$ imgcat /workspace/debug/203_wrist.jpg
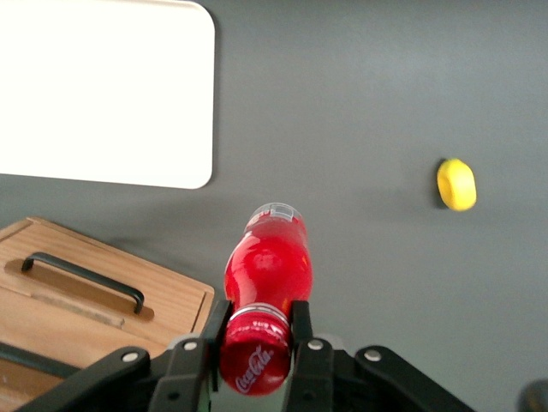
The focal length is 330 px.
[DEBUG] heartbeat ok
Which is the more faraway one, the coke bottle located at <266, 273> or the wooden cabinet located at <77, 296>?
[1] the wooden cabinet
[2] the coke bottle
[1] the wooden cabinet
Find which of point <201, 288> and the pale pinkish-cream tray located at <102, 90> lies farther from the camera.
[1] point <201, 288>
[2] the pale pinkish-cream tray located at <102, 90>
[1] point <201, 288>
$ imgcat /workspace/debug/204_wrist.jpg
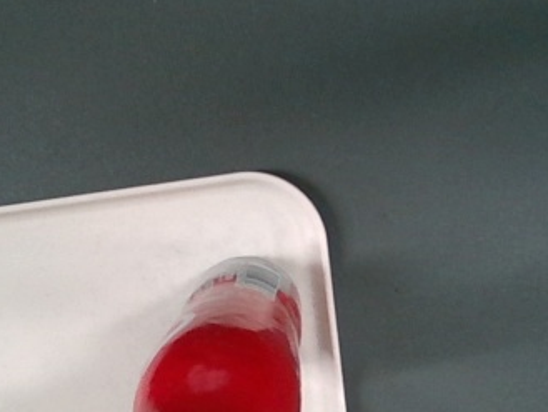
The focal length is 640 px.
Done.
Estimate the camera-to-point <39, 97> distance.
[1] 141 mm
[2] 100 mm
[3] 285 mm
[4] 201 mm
[3] 285 mm
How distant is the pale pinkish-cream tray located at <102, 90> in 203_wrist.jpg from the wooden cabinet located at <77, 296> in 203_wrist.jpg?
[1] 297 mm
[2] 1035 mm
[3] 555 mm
[1] 297 mm
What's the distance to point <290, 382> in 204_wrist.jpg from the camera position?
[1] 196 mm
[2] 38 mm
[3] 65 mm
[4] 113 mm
[1] 196 mm
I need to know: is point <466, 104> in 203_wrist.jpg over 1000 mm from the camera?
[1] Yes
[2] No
[2] No
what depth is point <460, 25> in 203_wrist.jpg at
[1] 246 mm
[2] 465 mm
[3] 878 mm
[2] 465 mm
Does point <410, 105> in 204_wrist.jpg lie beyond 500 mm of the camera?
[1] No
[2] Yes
[1] No
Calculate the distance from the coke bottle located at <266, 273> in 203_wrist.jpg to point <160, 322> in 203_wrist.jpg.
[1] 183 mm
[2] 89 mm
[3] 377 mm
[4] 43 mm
[3] 377 mm
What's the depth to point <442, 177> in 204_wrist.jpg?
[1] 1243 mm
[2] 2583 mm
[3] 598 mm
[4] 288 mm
[4] 288 mm
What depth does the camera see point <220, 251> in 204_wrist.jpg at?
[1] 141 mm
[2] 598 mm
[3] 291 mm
[3] 291 mm
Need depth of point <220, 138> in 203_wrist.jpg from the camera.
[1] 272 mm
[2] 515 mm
[2] 515 mm
